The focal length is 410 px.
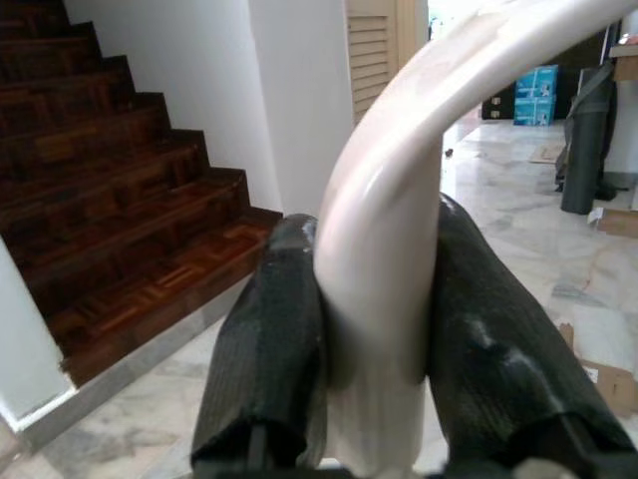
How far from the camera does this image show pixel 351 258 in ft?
0.20

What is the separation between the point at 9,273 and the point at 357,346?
1040 mm

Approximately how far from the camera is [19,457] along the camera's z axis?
956mm

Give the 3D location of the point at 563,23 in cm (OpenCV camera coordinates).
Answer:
(4.4, -3.7, 7.2)

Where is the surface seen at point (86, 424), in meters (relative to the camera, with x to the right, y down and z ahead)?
(-0.593, 0.489, 1.017)

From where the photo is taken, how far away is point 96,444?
96.0cm

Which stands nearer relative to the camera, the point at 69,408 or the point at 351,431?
the point at 351,431

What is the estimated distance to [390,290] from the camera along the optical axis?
0.06 meters

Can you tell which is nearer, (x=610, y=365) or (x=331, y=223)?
(x=331, y=223)

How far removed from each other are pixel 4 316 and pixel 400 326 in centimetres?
107.7

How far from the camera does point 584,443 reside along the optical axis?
0.08m

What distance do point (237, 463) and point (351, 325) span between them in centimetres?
3.6

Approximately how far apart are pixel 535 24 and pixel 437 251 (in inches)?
1.85

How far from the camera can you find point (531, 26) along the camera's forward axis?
2.88 inches

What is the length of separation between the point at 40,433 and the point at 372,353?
120.8cm

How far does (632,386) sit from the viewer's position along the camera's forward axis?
928 millimetres

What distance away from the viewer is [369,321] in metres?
0.07

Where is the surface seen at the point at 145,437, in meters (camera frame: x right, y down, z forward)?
(-0.419, 0.493, 0.960)

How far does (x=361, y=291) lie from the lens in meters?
0.06
